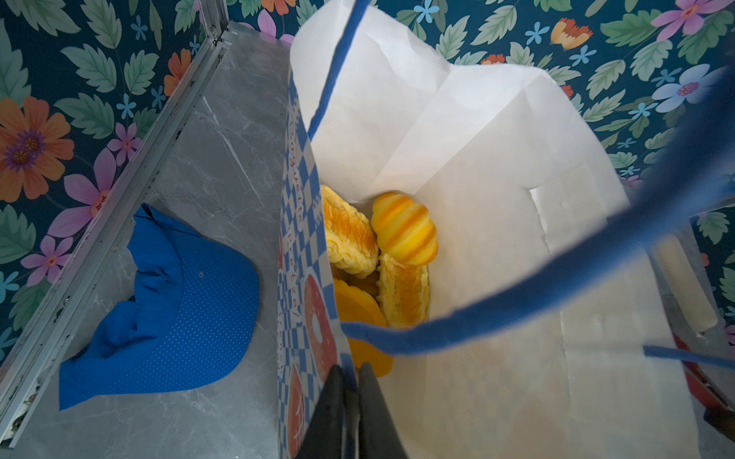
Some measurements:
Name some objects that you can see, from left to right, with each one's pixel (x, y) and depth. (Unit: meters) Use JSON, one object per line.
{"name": "blue cap", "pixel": [189, 321], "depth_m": 0.289}
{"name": "yellow striped bread roll", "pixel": [352, 247], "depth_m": 0.301}
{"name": "yellow pastry", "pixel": [368, 284], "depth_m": 0.333}
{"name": "yellow pastry", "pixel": [404, 297], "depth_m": 0.309}
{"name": "yellow pastry", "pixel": [405, 230], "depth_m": 0.299}

